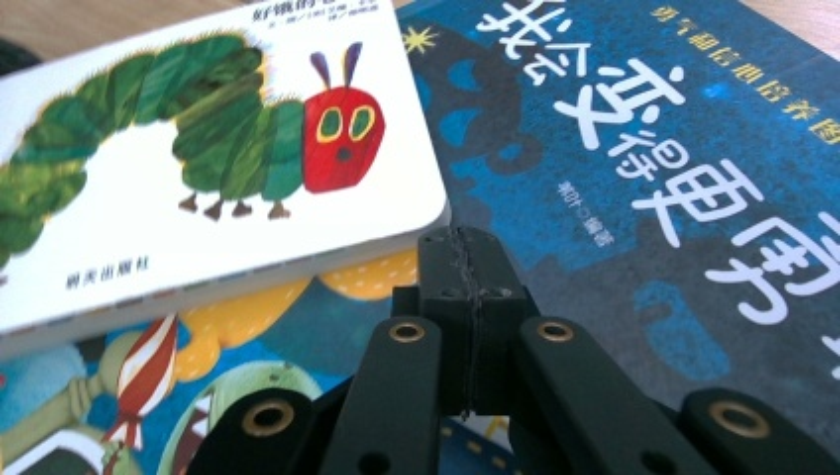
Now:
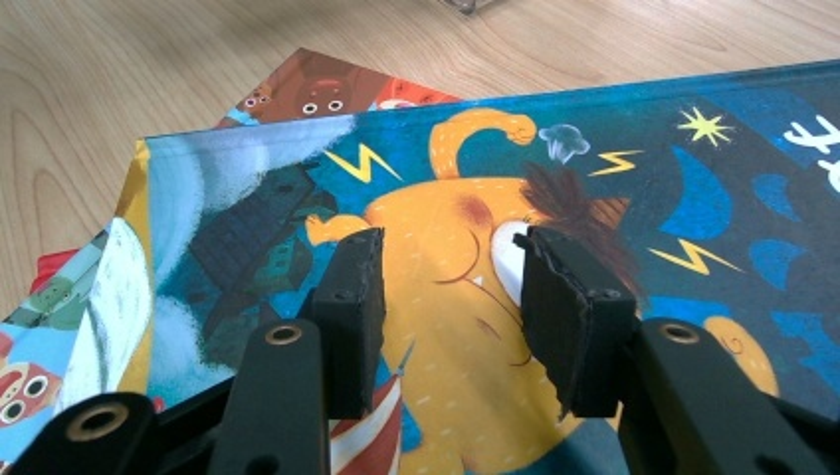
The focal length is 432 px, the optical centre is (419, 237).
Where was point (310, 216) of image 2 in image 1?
hidden
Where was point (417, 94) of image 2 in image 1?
hidden
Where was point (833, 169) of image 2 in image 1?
[509, 42]
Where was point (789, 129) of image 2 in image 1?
[480, 21]
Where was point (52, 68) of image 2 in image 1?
out of view
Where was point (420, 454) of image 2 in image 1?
[191, 347]
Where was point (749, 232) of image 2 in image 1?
[441, 111]
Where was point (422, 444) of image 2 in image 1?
[192, 340]
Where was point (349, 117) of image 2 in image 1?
hidden
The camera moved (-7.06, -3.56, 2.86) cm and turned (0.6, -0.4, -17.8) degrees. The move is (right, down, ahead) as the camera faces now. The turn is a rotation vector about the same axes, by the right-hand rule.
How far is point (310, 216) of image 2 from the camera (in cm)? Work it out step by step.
In image 1: hidden, so can't triangulate
Estimated depth ≈ 12.8 cm
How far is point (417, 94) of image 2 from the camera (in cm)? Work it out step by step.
In image 1: hidden, so can't triangulate
Estimated depth ≈ 16.7 cm
